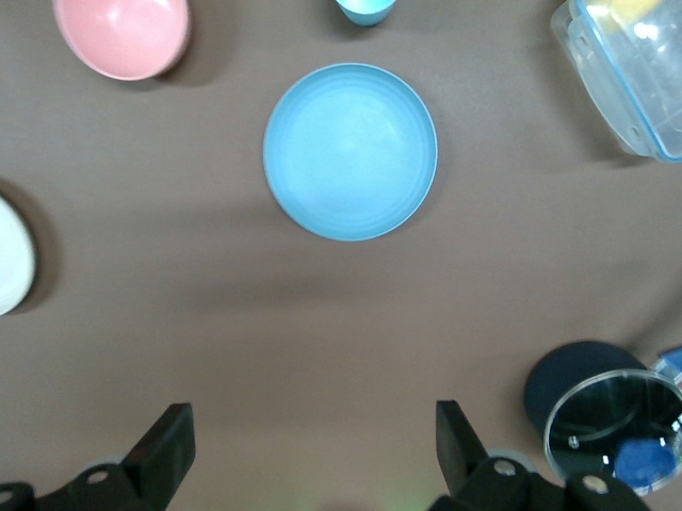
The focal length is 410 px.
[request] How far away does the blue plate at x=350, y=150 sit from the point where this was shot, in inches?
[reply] 19.2in
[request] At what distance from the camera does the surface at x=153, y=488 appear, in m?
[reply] 0.118m
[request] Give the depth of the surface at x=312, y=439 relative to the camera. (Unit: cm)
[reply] 59.3cm
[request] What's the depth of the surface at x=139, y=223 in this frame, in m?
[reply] 0.529m
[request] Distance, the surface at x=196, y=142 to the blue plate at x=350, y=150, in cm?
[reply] 18.6cm
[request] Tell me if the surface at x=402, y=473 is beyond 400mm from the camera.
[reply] Yep
